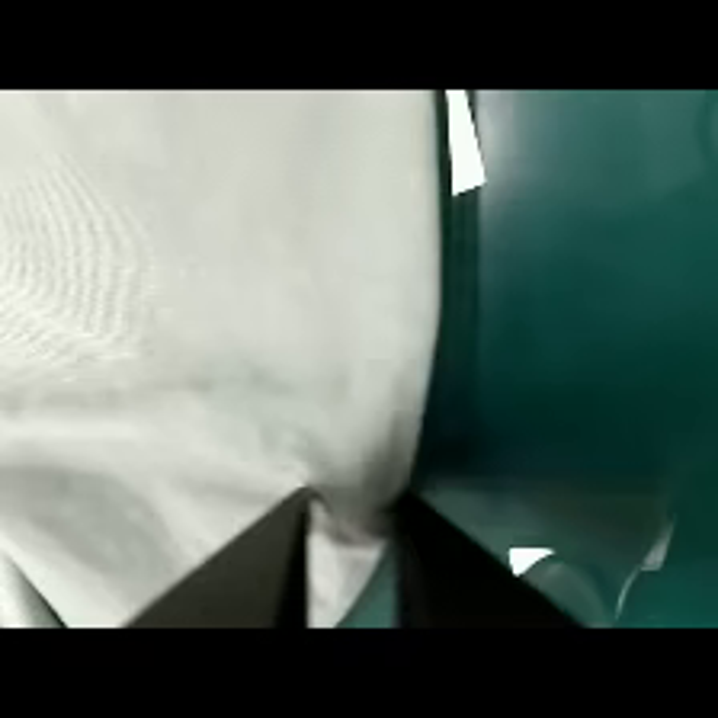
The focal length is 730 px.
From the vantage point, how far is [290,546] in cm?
13.3

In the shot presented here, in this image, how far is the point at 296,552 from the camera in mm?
137

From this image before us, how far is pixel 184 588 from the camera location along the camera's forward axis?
4.56 inches

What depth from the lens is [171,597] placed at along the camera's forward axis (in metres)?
0.11

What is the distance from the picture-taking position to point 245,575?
120 millimetres
